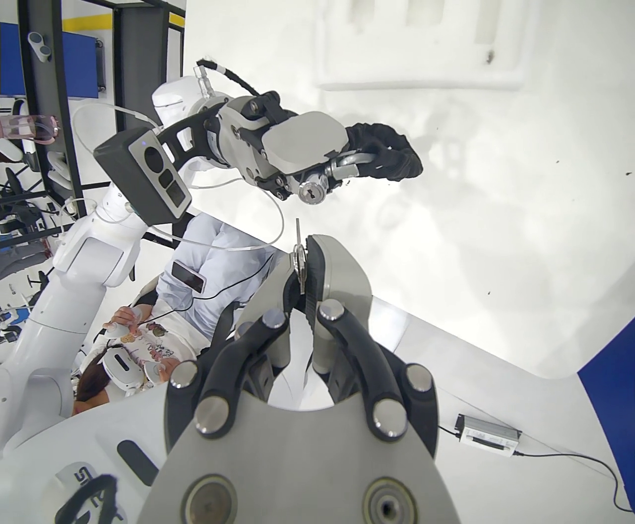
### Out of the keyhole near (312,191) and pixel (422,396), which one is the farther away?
For the keyhole near (312,191) versus pixel (422,396), the deeper object is the keyhole near (312,191).

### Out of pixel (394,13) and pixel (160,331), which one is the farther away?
For pixel (394,13) versus pixel (160,331), the deeper object is pixel (160,331).

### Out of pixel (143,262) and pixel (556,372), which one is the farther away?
For pixel (143,262) versus pixel (556,372), the deeper object is pixel (143,262).

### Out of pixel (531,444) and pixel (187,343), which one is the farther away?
For pixel (531,444) versus pixel (187,343), the deeper object is pixel (531,444).

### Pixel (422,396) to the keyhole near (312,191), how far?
As the crow flies, pixel (422,396) to the keyhole near (312,191) is 12.3cm.

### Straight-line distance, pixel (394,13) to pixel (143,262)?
The Euclidean distance from pixel (394,13) to pixel (143,262) measures 268.3cm.

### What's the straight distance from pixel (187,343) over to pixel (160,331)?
The distance separating pixel (187,343) and pixel (160,331) is roughly 10.2cm.

